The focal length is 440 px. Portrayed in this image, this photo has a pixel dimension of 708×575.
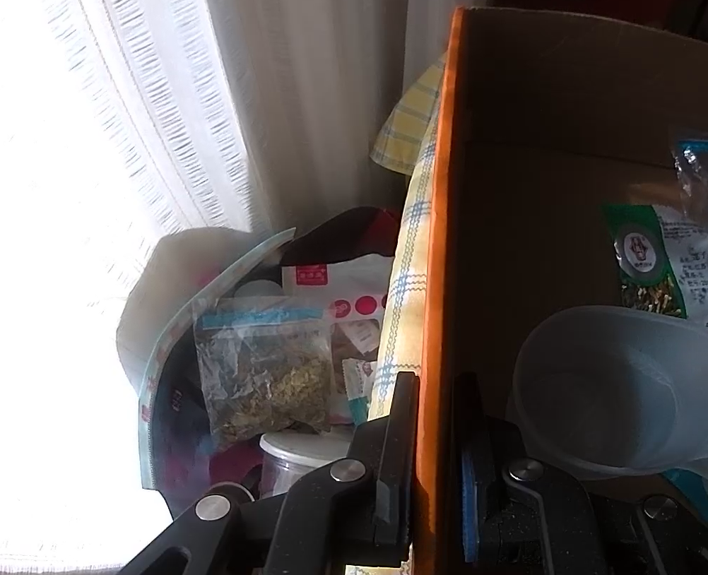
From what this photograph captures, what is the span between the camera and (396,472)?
0.268ft

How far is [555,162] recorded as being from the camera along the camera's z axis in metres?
0.233

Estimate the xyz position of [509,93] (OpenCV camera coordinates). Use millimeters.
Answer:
(83, -109, 214)

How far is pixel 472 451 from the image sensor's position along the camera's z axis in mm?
86

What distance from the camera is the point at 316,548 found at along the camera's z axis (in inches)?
2.46

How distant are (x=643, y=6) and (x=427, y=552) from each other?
79.0 centimetres

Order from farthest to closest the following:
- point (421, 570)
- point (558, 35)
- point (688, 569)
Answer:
1. point (558, 35)
2. point (421, 570)
3. point (688, 569)

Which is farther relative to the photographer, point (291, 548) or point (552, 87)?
point (552, 87)

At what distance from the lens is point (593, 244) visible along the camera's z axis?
20.4 cm

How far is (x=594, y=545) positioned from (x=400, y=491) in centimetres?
3.8

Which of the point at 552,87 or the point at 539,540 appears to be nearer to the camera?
the point at 539,540

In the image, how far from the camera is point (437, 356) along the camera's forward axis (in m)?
0.096

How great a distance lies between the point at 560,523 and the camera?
6.1 cm

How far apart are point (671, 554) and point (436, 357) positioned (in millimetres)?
65

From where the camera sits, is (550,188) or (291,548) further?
(550,188)

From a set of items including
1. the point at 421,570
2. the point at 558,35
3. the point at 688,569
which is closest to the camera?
the point at 688,569

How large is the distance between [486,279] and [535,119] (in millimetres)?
107

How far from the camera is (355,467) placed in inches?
3.31

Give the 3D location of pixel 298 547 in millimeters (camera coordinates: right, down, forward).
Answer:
(-11, 43, 63)

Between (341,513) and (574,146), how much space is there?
0.247 m

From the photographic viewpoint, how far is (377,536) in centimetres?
7.0

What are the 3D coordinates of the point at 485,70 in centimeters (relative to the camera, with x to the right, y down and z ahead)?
(6.5, -11.6, 20.3)

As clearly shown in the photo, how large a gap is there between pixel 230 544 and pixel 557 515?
60 mm
